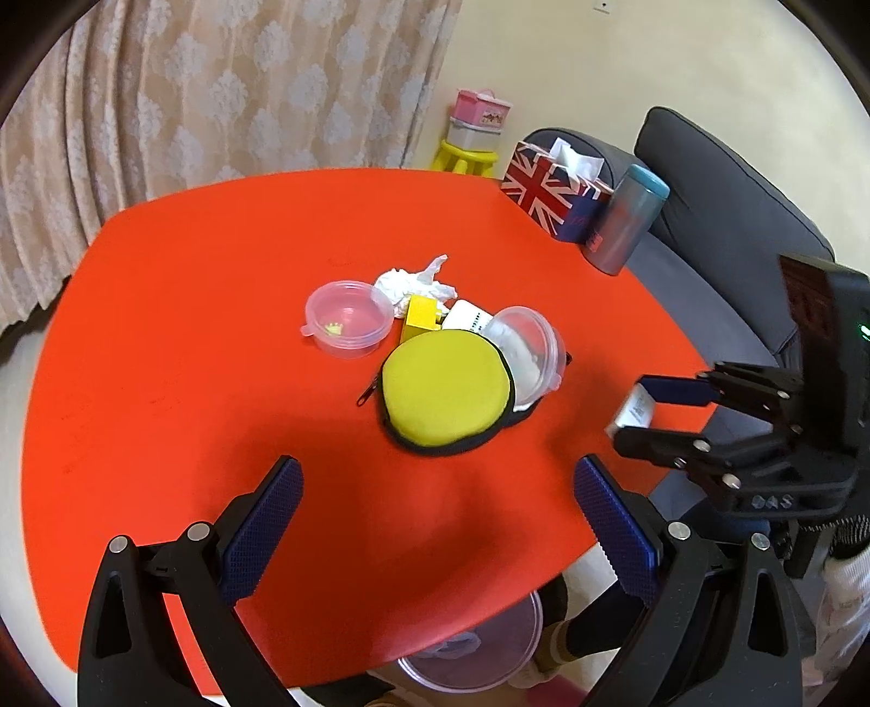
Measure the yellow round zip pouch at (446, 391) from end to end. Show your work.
Physical size ≈ 7.4 cm
Edges: (380, 401), (513, 382)
Apparent size = √((513 - 380)² + (401 - 382)²) = 134 px
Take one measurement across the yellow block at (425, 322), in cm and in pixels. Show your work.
Physical size ≈ 2.3 cm
Edges: (405, 318), (439, 325)
Apparent size = √((439 - 405)² + (325 - 318)²) = 35 px
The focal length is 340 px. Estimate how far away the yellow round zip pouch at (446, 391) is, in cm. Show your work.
Distance from the camera = focal length × physical size / apparent size = 340 × 7.4 / 134 = 18.8 cm
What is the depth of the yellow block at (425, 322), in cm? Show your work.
Distance from the camera = focal length × physical size / apparent size = 340 × 2.3 / 35 = 22.3 cm
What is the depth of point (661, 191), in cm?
30.5
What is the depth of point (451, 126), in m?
1.226
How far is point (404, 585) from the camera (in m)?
0.143
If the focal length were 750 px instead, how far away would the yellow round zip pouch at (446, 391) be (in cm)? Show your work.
Distance from the camera = focal length × physical size / apparent size = 750 × 7.4 / 134 = 41.4 cm
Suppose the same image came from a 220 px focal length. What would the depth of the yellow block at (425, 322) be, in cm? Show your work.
Distance from the camera = focal length × physical size / apparent size = 220 × 2.3 / 35 = 14.5 cm
